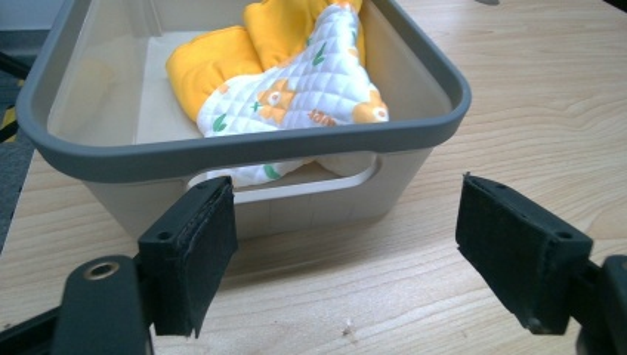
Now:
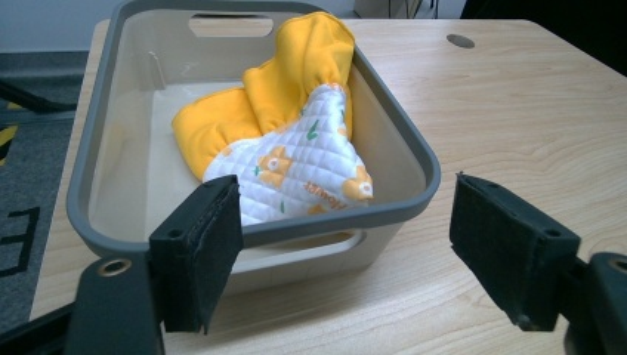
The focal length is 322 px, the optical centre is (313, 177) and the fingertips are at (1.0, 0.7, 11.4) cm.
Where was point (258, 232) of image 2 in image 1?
[248, 143]
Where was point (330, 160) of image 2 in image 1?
[338, 83]
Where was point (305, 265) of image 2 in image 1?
[309, 207]
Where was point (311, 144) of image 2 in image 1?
[317, 69]
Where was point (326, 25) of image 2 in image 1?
out of view
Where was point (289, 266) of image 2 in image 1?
[290, 203]
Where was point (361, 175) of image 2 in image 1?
[375, 100]
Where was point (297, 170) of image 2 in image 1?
[301, 100]
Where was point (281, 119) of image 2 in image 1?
[285, 53]
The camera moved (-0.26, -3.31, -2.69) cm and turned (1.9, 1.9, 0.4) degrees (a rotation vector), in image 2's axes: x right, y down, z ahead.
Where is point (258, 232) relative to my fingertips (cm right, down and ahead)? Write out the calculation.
Match in image 1: (248, 143)
Lens distortion: small
With the camera's turn undone = (248, 143) rotated by (-1.9, -1.9, -0.4) degrees = (237, 154)
Disparity in y = 154 − 232 = -78 px
Pixels from centre = 154 − 177 = -23 px
Depth = (focal length × move down − pixels from centre × move ahead) ÷ disparity = (322 × (-3.31) − (-23) × (-2.69)) ÷ (-78) = (-1065.82 − 61.87) ÷ (-78) = -1127.69 ÷ (-78) = 14.5 cm
Right of the camera = (x − centre x) × depth ÷ focal length = (258 − 313) × 14.5 ÷ 322 = -2.5 cm
Down from the camera = (y − centre y) × depth ÷ focal length = (232 − 177) × 14.5 ÷ 322 = 2.5 cm
Offset = (right, down, depth) − fingertips = (-2.5, 2.5, 14.5) − (1.0, 0.7, 11.4) = (-3.5, 1.8, 3.1) cm
Between the fingers? no
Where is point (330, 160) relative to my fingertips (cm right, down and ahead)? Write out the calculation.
Match in image 1: (338, 83)
Lens distortion: small
With the camera's turn undone = (338, 83) rotated by (-1.9, -1.9, -0.4) degrees = (326, 95)
Disparity in y = 95 − 160 = -65 px
Pixels from centre = 95 − 177 = -82 px
Depth = (focal length × move down − pixels from centre × move ahead) ÷ disparity = (322 × (-3.31) − (-82) × (-2.69)) ÷ (-65) = (-1065.82 − 220.58) ÷ (-65) = -1286.4 ÷ (-65) = 19.8 cm
Right of the camera = (x − centre x) × depth ÷ focal length = (330 − 313) × 19.8 ÷ 322 = 1.0 cm
Down from the camera = (y − centre y) × depth ÷ focal length = (160 − 177) × 19.8 ÷ 322 = -1.0 cm
Offset = (right, down, depth) − fingertips = (1.0, -1.0, 19.8) − (1.0, 0.7, 11.4) = (0.0, -1.7, 8.4) cm
Between the fingers? no
